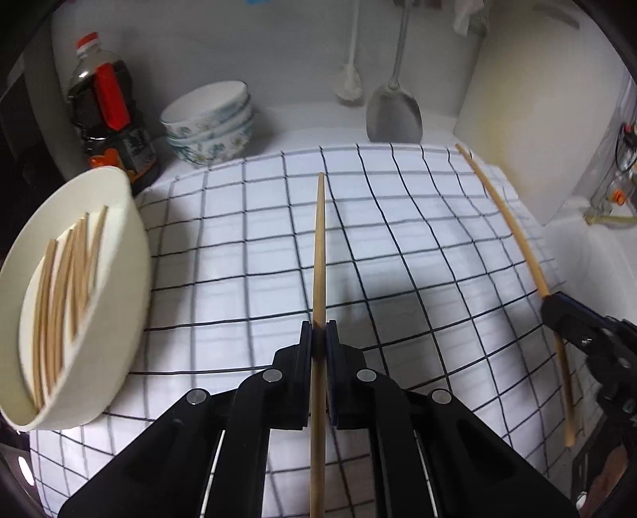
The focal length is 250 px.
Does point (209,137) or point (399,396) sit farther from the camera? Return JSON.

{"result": "point (209,137)"}

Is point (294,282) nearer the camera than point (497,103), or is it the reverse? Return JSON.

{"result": "point (294,282)"}

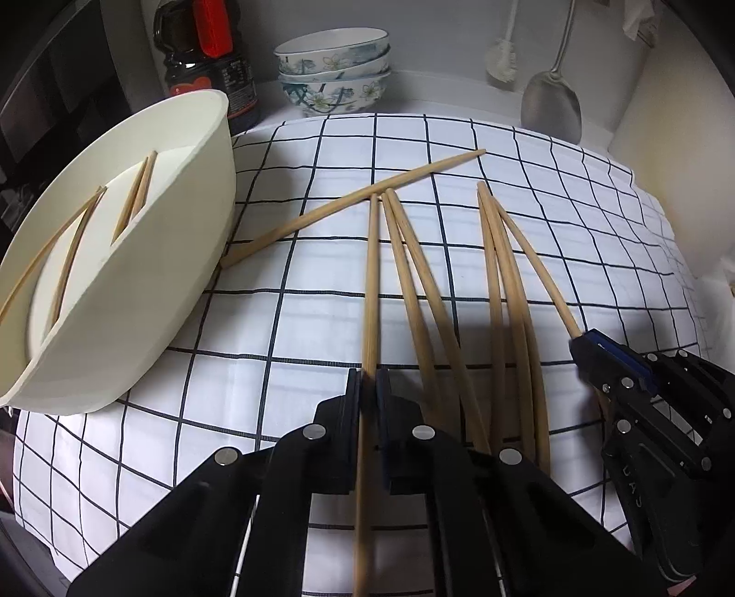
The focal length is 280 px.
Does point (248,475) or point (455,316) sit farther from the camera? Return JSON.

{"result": "point (455,316)"}

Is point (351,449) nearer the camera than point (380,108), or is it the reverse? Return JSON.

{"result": "point (351,449)"}

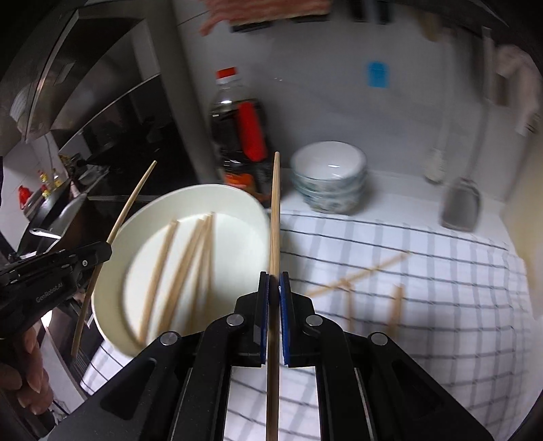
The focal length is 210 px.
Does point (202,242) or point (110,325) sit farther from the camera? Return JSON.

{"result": "point (202,242)"}

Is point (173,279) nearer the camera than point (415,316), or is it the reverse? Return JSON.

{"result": "point (415,316)"}

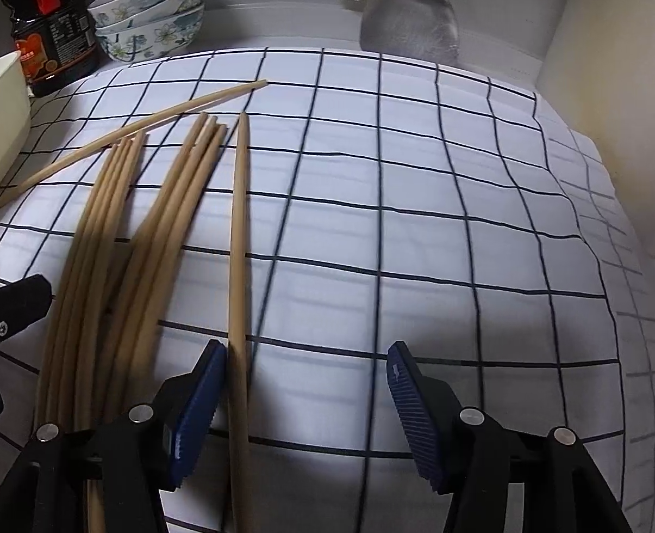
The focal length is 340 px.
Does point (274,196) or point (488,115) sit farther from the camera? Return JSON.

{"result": "point (488,115)"}

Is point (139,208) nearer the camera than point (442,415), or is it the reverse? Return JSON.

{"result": "point (442,415)"}

